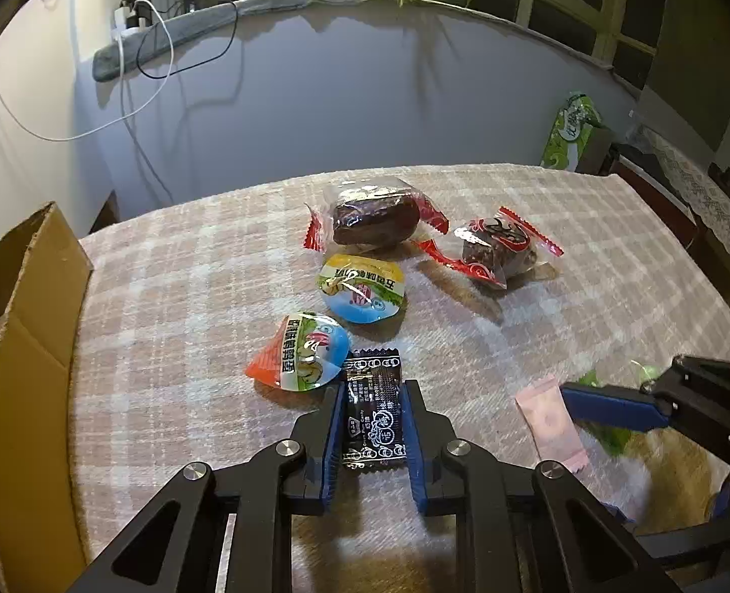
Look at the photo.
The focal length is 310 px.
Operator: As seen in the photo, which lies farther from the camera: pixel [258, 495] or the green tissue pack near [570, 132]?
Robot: the green tissue pack near [570, 132]
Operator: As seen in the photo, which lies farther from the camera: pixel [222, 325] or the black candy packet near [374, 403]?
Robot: pixel [222, 325]
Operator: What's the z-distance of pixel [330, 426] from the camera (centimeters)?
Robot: 8.9cm
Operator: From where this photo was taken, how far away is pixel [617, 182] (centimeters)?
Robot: 29.4cm
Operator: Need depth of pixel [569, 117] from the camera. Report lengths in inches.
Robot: 23.2in
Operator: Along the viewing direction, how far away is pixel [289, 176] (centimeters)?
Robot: 64.1cm
